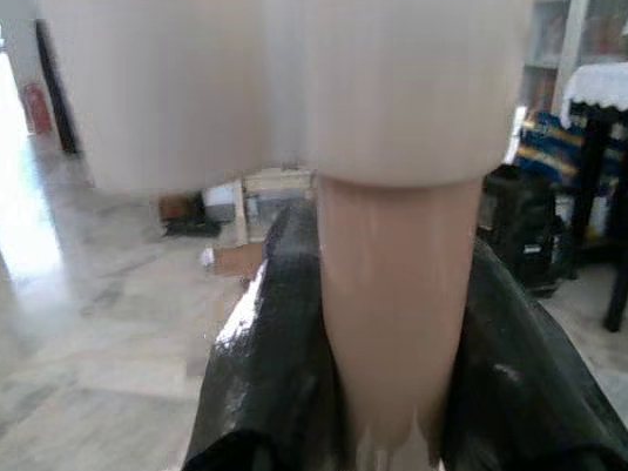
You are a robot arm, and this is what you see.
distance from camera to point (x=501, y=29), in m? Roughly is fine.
0.07 metres
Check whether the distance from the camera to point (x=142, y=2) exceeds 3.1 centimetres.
Yes
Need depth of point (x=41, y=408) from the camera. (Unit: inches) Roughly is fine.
46 inches
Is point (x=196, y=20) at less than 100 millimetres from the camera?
Yes
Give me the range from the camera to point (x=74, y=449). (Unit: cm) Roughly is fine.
104 centimetres
